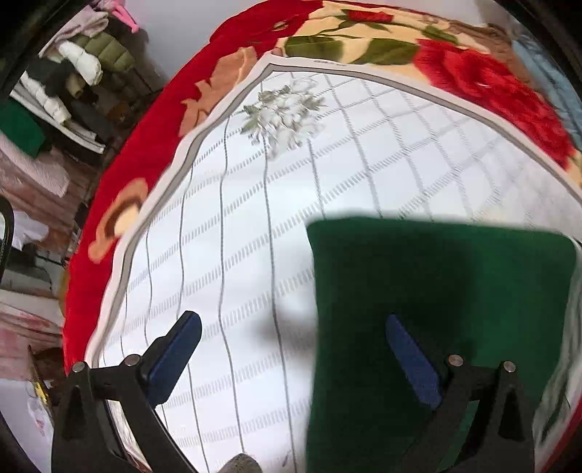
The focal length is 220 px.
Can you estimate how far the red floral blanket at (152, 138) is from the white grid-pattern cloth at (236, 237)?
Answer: 31 cm
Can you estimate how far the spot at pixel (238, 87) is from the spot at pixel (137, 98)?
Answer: 156 cm
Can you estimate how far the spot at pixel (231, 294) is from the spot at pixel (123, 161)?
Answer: 38 cm
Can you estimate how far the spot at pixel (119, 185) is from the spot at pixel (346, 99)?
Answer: 43 cm
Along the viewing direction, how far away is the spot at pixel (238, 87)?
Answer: 33 cm
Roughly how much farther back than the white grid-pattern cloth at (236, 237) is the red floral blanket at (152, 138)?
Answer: 10 cm
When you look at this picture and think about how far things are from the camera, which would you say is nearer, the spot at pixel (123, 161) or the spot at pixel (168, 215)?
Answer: the spot at pixel (168, 215)
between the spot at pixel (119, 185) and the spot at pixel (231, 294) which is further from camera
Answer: the spot at pixel (119, 185)
